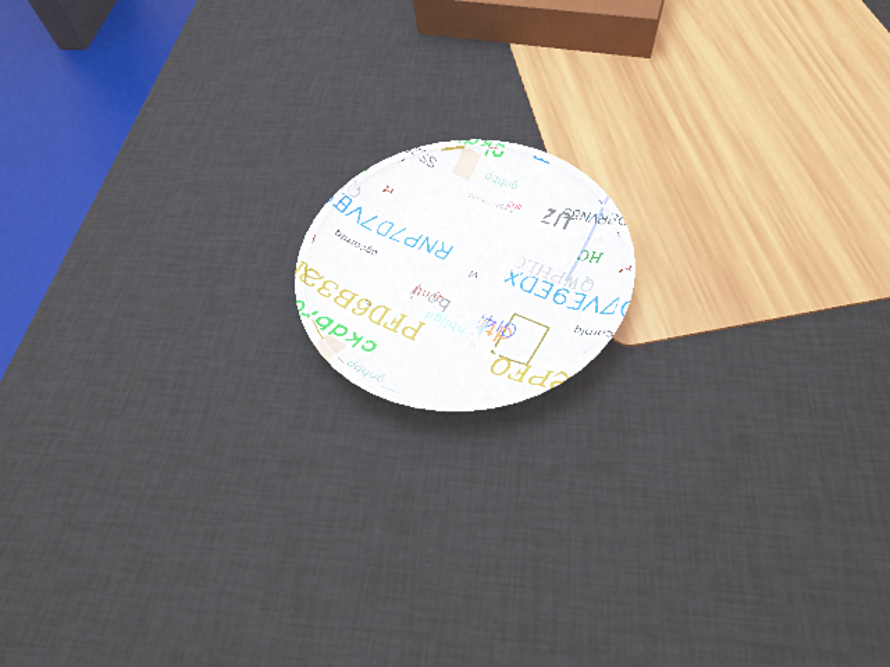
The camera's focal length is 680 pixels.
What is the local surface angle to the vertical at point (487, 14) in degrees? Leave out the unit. 0
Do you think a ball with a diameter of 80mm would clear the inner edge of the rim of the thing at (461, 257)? Yes.
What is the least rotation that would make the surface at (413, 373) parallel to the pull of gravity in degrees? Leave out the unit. 72
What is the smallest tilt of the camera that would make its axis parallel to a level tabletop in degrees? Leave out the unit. 58
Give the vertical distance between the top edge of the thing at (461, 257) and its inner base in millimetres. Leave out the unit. 9
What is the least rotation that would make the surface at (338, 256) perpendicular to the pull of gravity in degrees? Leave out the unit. 19
